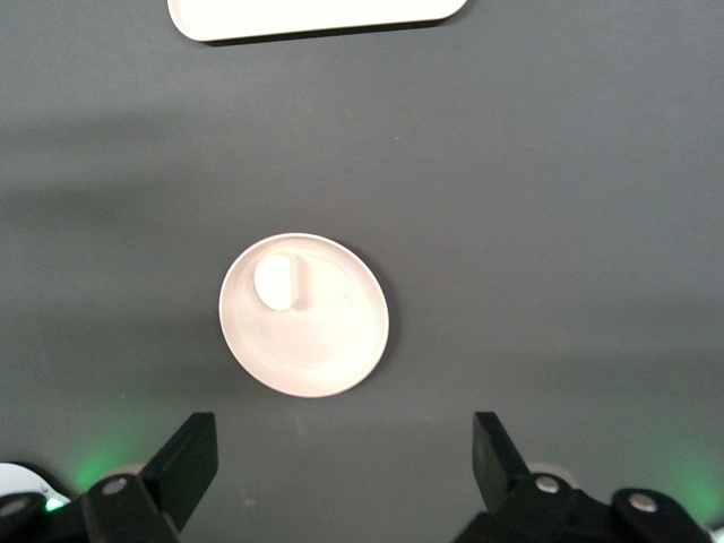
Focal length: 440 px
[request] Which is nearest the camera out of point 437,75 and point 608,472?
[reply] Point 437,75 sits closer.
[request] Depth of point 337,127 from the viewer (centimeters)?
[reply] It's about 46.8 cm away.
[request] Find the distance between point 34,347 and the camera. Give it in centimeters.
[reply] The camera is 57.8 cm from point 34,347.
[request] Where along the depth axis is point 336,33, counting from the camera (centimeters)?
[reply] The camera is 44.5 cm from point 336,33.
